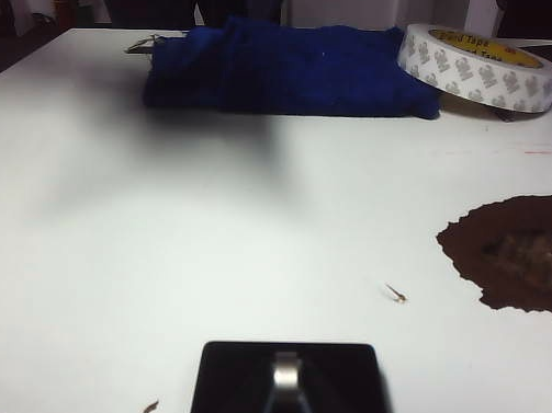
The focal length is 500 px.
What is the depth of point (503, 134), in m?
0.32
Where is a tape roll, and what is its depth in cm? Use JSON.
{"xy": [473, 67], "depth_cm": 31.4}
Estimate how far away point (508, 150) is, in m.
0.30
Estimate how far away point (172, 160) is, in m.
0.28
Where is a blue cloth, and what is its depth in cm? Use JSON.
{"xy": [249, 65], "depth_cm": 35.2}
